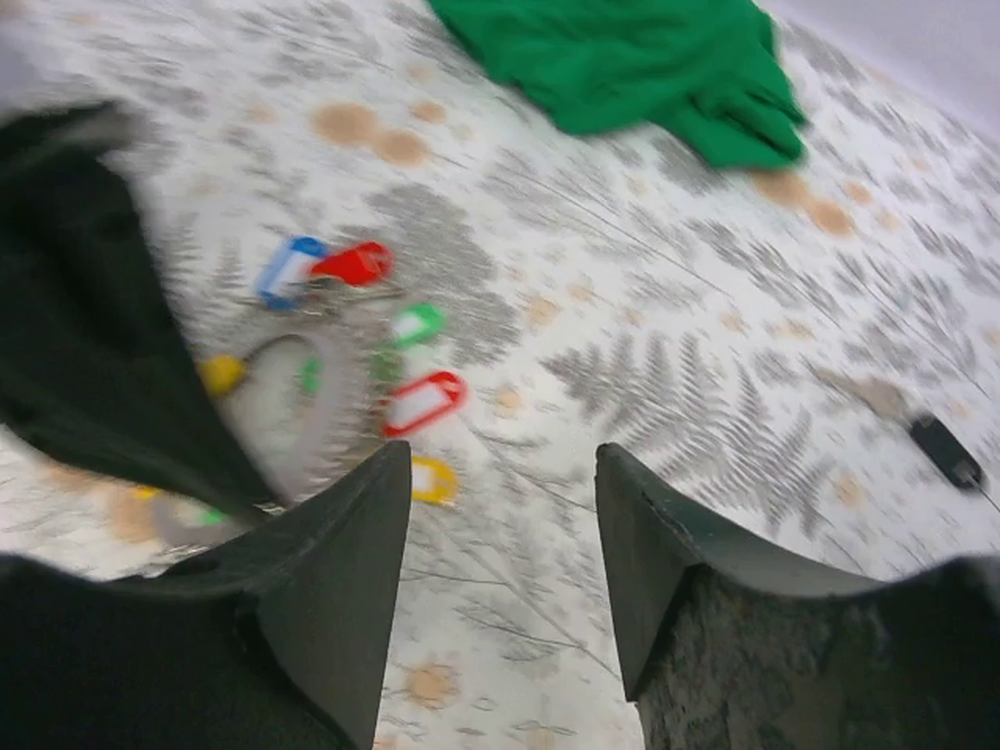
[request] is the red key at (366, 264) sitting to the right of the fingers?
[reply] no
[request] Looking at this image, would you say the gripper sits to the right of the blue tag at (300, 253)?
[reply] yes
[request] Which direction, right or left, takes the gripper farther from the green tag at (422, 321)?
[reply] right
